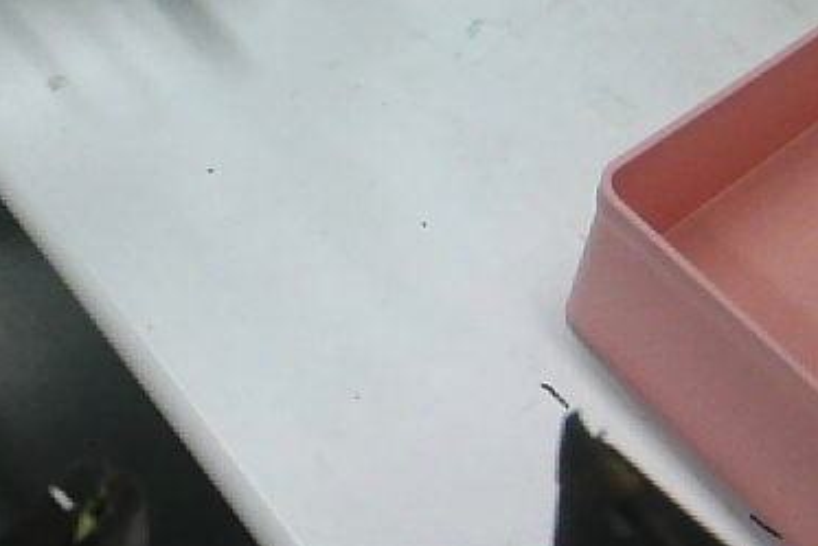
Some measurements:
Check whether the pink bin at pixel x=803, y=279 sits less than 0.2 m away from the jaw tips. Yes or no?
no
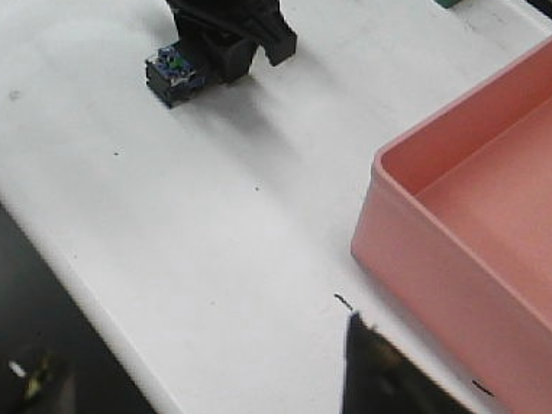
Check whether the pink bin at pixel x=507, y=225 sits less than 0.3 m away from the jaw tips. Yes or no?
no
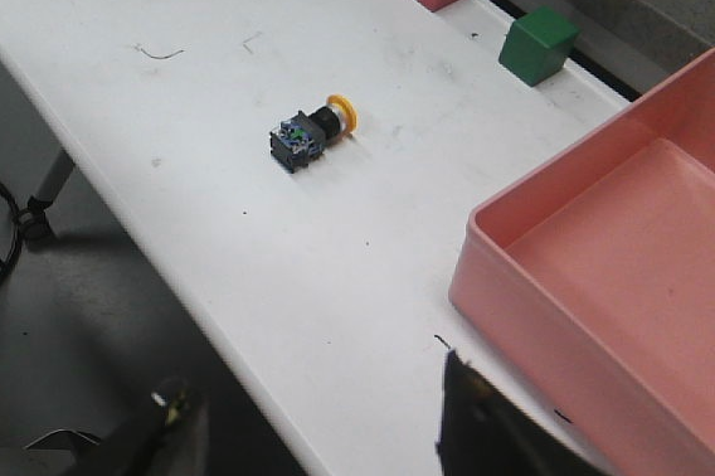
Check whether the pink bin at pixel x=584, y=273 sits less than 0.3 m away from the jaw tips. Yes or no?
no
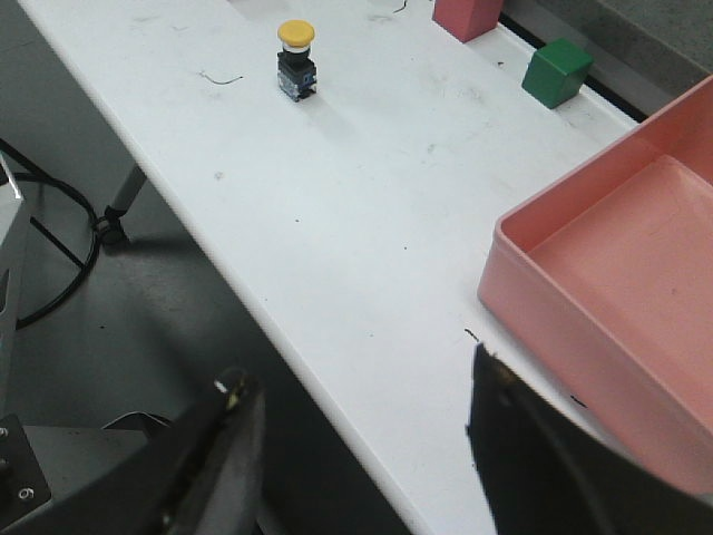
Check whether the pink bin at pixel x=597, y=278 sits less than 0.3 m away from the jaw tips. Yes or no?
no
